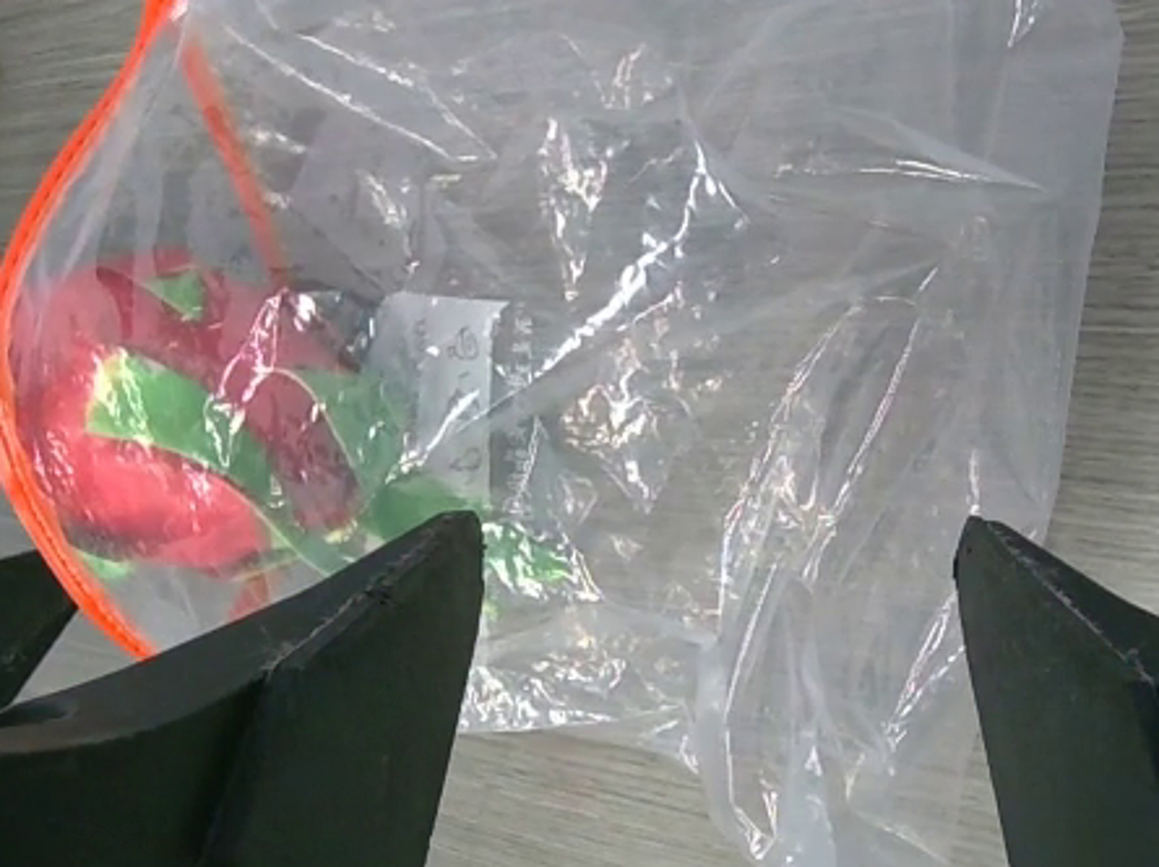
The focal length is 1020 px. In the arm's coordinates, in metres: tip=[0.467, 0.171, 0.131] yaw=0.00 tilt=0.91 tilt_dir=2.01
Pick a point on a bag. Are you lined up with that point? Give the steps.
Bag: at (628, 206)
Where the gripper would land if it went straight down: (936, 464)
Error right in the picture ≈ -0.083 m
Error up in the picture ≈ 0.064 m
Picture right, in the arm's axes = (cos(yaw), sin(yaw)) = (cos(0.00), sin(0.00)) = (1.000, 0.000)
Picture up, in the arm's axes = (-sin(yaw), cos(yaw)) = (0.000, 1.000)
Move = error right · picture right + error up · picture up = -0.083 · (1.000, 0.000) + 0.064 · (0.000, 1.000) = (-0.083, 0.064) m
New position = tip + move = (0.467, 0.171) + (-0.083, 0.064) = (0.384, 0.235) m
Length of the move = √((-0.083)² + 0.064²) = 0.105 m
Lined up (within 0.02 m)? 0.105 ≥ 0.02, so no
